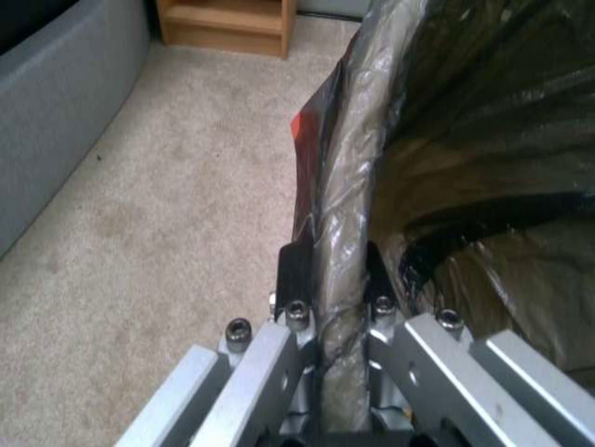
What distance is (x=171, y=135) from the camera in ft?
2.330

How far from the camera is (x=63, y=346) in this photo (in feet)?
1.393

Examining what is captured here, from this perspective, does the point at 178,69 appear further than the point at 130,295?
Yes

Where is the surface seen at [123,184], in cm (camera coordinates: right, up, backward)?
(-34.9, 6.4, -61.1)

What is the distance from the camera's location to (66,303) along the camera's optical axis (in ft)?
1.510

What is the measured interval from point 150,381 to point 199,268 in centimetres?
15.2

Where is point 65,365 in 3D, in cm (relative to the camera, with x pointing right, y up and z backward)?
(-31.5, -14.1, -41.1)

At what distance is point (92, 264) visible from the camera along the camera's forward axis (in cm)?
50.3

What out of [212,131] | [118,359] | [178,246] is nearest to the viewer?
[118,359]

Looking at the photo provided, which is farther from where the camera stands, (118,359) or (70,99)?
(70,99)

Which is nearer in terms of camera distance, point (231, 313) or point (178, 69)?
point (231, 313)

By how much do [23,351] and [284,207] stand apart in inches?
16.96

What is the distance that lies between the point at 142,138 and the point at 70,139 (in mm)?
134

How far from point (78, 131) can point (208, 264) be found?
1.202ft

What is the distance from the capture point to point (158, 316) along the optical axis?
465 mm

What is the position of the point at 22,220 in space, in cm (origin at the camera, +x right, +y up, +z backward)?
(-47.2, 0.8, -52.0)

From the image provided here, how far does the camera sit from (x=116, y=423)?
1.250 ft

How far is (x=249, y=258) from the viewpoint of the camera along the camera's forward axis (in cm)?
54.1

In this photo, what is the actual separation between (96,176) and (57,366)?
0.309 metres

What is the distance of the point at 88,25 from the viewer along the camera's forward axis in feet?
2.020

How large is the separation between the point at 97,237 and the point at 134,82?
400 mm

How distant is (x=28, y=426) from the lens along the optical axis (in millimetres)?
369

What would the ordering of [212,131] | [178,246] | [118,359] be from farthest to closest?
[212,131] > [178,246] > [118,359]
